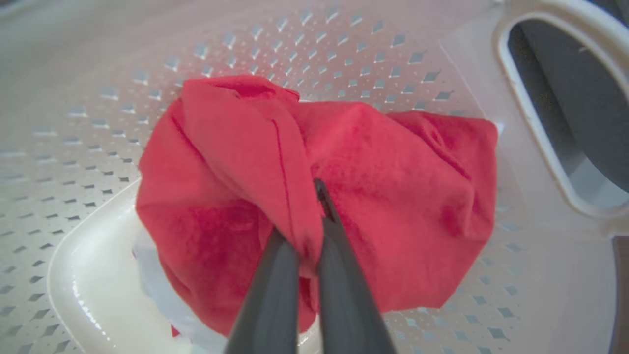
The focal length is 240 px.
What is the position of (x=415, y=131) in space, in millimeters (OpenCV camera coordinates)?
(55, -21, 131)

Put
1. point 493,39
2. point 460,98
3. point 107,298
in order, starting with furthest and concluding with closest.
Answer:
point 107,298 → point 460,98 → point 493,39

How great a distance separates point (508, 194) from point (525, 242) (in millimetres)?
28

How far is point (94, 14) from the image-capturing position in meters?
0.071

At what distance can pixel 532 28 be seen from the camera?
91mm

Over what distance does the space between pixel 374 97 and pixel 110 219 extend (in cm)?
21.0

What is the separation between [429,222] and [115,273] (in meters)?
0.220

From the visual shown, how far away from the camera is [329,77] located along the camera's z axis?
0.562 ft

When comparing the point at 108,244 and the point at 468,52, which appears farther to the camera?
the point at 108,244

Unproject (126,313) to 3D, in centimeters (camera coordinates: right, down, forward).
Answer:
(-14.1, 10.8, 17.2)

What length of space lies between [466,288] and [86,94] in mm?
226

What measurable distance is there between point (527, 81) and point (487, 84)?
0.015 meters

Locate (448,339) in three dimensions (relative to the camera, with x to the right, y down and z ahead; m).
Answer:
(0.081, 0.104, 0.142)

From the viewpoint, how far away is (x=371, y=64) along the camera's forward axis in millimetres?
145

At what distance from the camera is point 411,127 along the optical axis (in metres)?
0.133

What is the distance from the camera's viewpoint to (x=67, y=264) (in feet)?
0.521

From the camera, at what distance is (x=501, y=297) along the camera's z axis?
133 millimetres

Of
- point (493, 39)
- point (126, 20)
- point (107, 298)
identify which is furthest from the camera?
point (107, 298)

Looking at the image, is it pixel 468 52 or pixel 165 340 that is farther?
pixel 165 340

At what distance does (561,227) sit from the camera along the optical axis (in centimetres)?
11.5

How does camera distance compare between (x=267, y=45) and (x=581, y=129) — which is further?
(x=267, y=45)

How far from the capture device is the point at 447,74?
0.122 m

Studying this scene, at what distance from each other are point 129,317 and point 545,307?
0.266 metres
